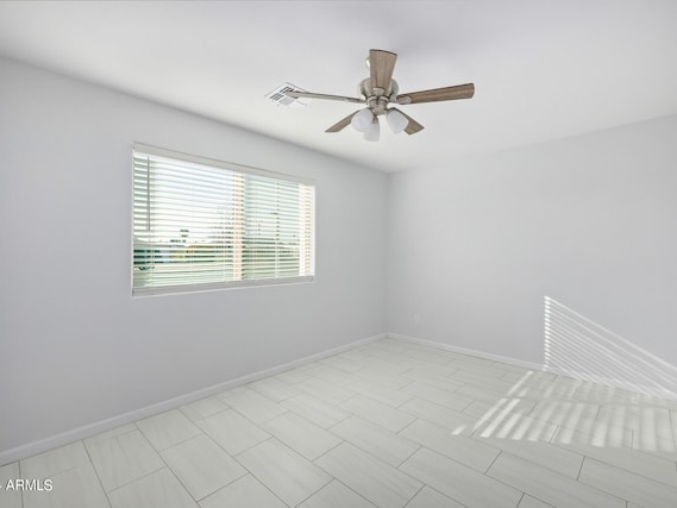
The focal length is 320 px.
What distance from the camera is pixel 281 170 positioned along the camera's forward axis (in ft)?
11.6

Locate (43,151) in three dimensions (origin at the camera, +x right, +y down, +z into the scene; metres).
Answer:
(-1.94, -0.68, 2.19)

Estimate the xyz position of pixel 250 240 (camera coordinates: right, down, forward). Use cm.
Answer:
(-91, -14, 336)

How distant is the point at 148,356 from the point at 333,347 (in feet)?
6.94

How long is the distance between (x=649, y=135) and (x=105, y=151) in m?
4.61

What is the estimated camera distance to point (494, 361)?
379 centimetres

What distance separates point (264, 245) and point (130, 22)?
2.11m

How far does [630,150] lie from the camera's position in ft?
9.67

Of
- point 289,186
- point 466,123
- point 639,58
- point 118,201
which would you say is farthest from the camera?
point 289,186

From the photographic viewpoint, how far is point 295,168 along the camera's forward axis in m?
3.68

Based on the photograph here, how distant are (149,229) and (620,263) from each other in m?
4.29

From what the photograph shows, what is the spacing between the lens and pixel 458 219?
415cm

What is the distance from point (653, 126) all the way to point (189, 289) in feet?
14.6

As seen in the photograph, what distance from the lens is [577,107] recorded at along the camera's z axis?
8.55 ft

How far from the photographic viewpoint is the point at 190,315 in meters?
2.84

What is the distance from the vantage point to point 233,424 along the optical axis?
8.07 feet

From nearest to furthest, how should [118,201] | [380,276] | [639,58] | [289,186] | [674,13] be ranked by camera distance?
[674,13] → [639,58] → [118,201] → [289,186] → [380,276]

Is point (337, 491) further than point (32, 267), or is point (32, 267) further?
point (32, 267)

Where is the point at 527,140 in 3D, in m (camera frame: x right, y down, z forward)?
(2.07, -1.23, 3.42)

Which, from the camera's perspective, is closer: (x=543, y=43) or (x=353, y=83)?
(x=543, y=43)

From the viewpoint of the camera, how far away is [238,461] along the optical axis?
202 cm

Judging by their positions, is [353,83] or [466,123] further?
[466,123]

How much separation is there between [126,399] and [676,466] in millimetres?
3696
